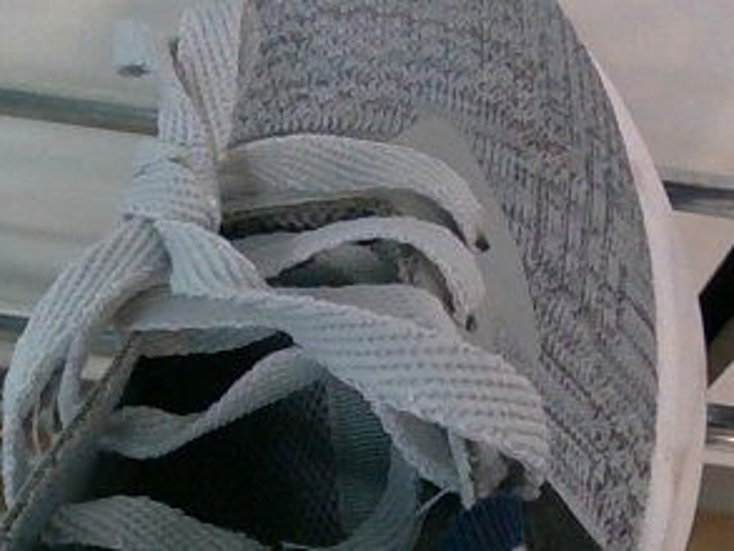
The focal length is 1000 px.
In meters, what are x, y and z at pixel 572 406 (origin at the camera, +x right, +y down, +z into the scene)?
(0.025, 0.016, 0.122)

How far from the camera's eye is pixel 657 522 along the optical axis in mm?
126

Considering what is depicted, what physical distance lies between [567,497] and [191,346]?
4.7 centimetres

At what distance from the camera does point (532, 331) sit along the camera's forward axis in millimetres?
124

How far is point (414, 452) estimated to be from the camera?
89 mm

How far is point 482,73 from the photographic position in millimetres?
153

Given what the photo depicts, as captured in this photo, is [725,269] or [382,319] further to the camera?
[725,269]

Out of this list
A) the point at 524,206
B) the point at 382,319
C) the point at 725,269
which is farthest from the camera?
the point at 725,269

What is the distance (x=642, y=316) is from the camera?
13.7cm

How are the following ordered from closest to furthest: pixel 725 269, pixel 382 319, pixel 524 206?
1. pixel 382 319
2. pixel 524 206
3. pixel 725 269

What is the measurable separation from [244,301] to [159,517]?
0.087 feet

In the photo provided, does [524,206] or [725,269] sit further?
[725,269]

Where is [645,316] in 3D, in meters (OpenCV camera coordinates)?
(0.039, 0.006, 0.137)

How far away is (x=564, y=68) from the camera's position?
0.519 feet

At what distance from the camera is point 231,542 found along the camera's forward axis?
10.7 centimetres

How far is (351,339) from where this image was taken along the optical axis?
8.9 centimetres

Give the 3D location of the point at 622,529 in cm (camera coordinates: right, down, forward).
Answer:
(3.2, 3.1, 12.2)

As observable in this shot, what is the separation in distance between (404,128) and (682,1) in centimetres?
15.0

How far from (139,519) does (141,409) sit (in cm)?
1.3

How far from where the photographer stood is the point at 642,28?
0.27 m

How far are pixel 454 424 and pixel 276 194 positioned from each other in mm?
45

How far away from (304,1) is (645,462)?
0.320 feet
